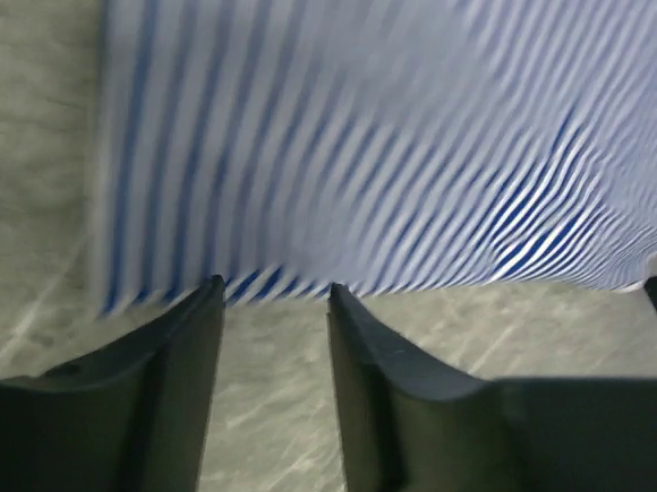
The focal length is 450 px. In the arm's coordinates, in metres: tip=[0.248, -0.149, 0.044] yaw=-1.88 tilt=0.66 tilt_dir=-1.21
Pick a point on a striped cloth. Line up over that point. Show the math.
Striped cloth: pixel (376, 128)
Where the gripper would land: (235, 249)
Offset right in the picture: about 0.064 m
Offset up in the picture: about 0.040 m
Picture right, in the arm's axes = (cos(yaw), sin(yaw)) = (cos(-1.88), sin(-1.88)) = (-0.304, -0.953)
Picture up, in the arm's axes = (-sin(yaw), cos(yaw)) = (0.953, -0.304)
Move = offset right * picture right + offset up * picture up = 0.064 * (-0.304, -0.953) + 0.040 * (0.953, -0.304) = (0.019, -0.073) m
Target = tip + move = (0.248, -0.149) + (0.019, -0.073) = (0.267, -0.222) m
Length of the move = sqrt(0.019^2 + (-0.073)^2) = 0.075 m
Lined up before moving (within 0.02 m)? 0.075 >= 0.02, so no
